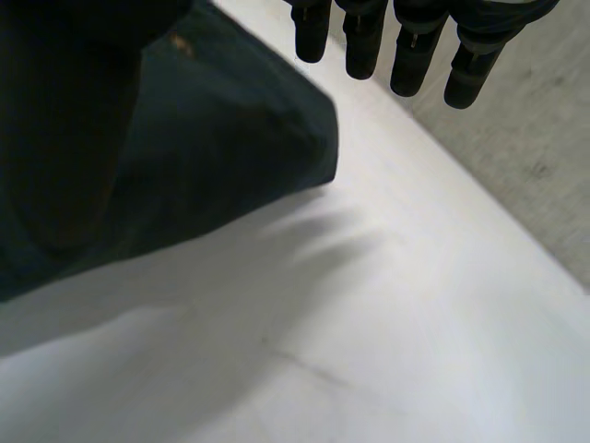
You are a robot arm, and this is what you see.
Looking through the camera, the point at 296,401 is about 15.9 centimetres away.
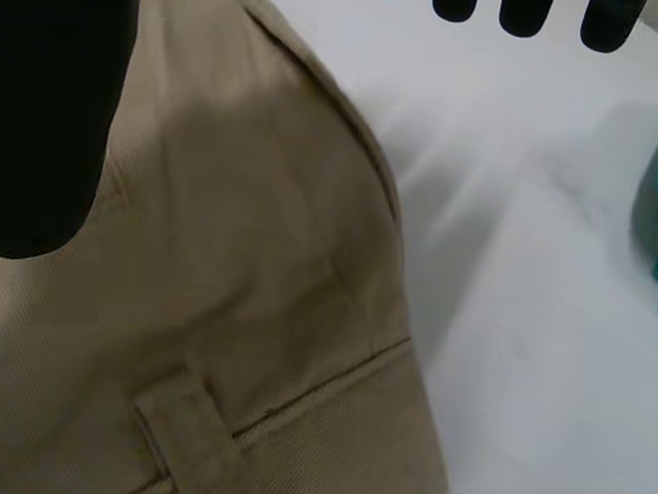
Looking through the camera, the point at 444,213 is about 22.8 centimetres away.
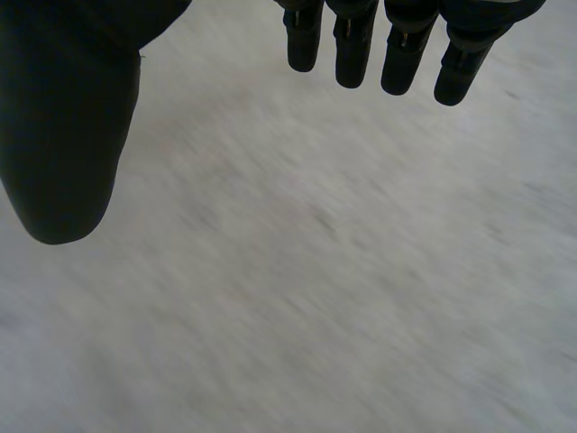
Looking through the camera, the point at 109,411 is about 49.2 centimetres away.
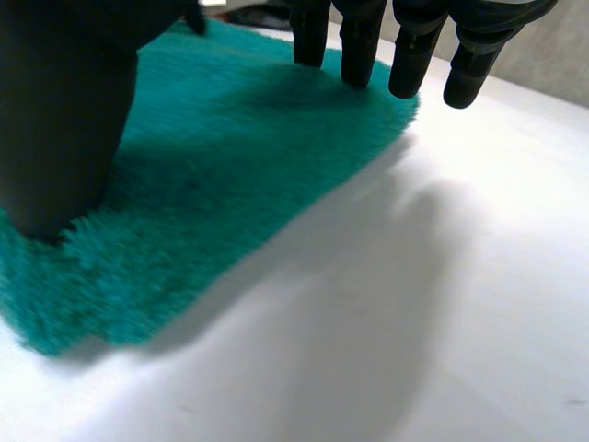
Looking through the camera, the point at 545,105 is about 44.2 centimetres away.
